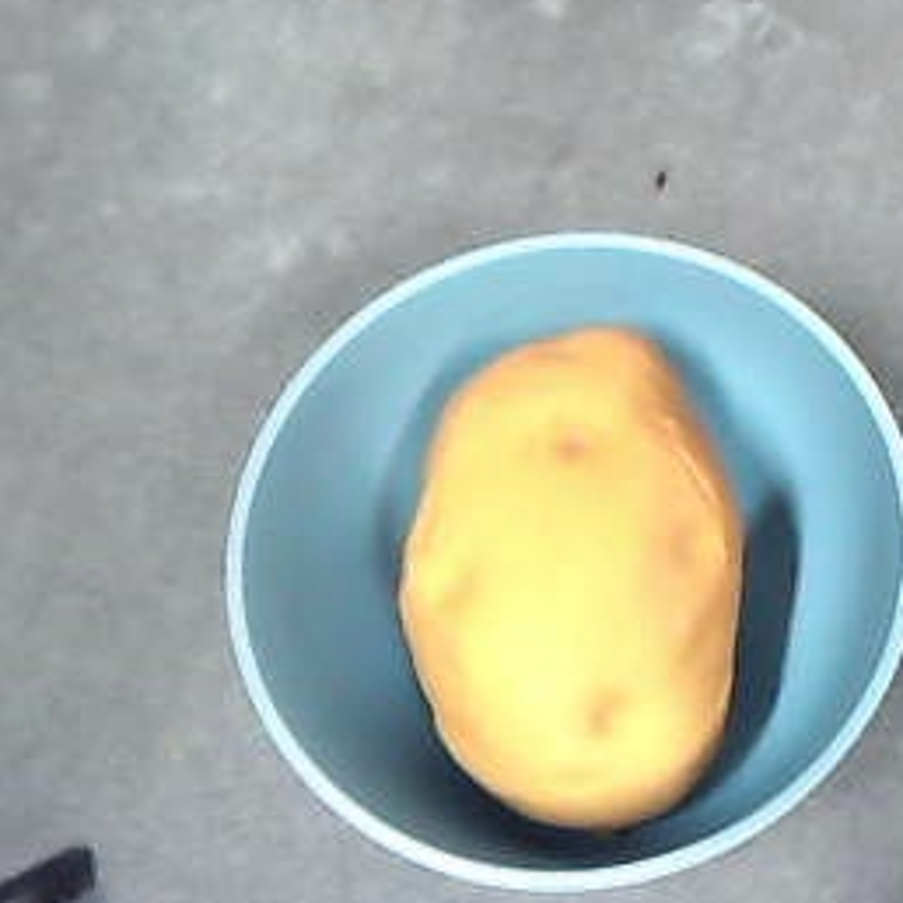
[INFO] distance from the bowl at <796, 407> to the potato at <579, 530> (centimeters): 5.6
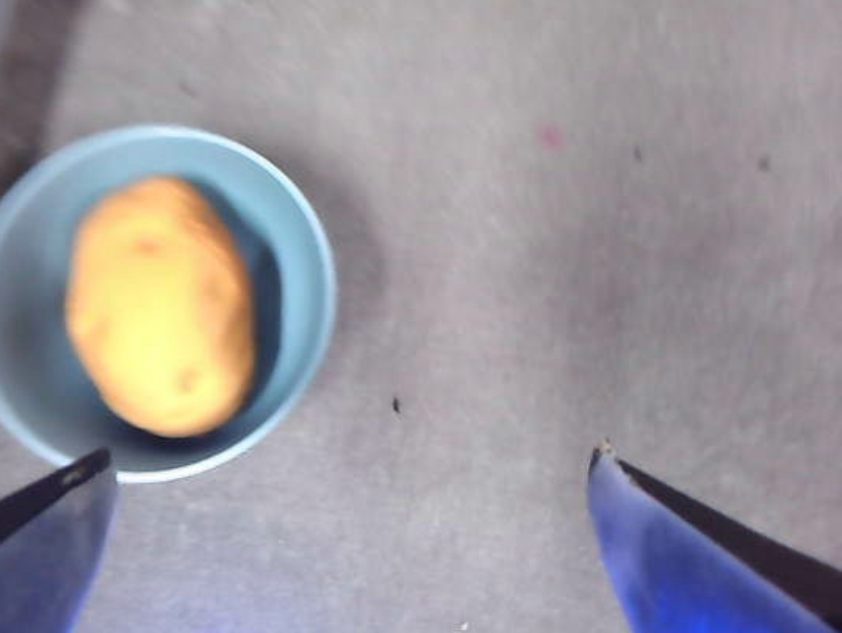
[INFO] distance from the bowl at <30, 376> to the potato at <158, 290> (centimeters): 5.7
